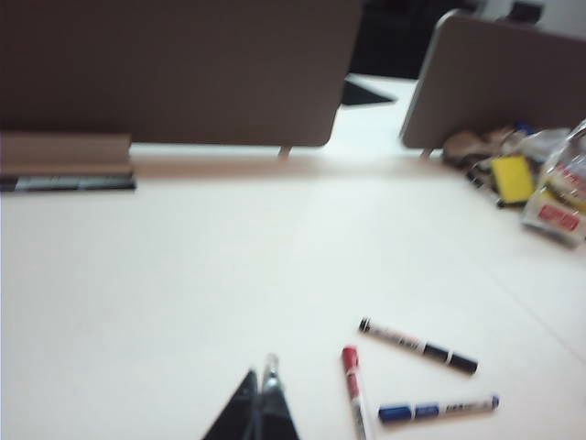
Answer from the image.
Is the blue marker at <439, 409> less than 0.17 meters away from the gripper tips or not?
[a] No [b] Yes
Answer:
[a]
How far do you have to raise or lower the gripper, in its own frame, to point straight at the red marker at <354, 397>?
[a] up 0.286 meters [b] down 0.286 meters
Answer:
[b]
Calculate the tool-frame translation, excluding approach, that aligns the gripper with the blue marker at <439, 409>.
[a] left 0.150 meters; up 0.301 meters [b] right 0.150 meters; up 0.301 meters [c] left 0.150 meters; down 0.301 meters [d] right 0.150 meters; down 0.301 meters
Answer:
[d]
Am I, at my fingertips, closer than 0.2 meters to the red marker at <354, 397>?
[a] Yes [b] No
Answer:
[b]
